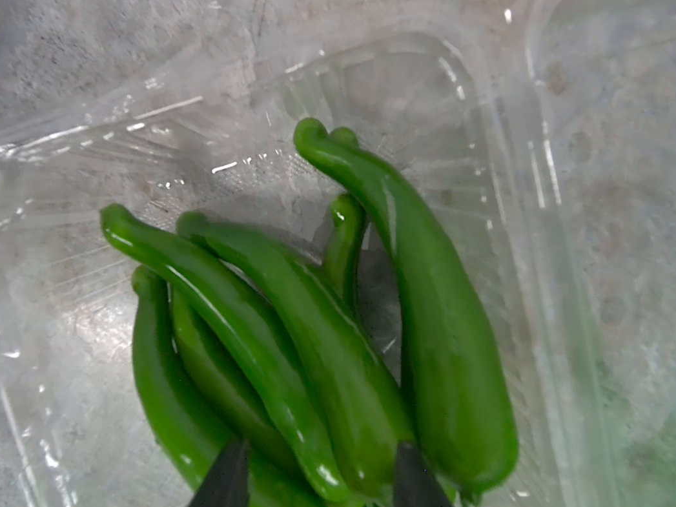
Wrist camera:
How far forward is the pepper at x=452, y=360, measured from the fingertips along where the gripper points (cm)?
1.8
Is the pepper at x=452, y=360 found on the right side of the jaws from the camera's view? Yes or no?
yes
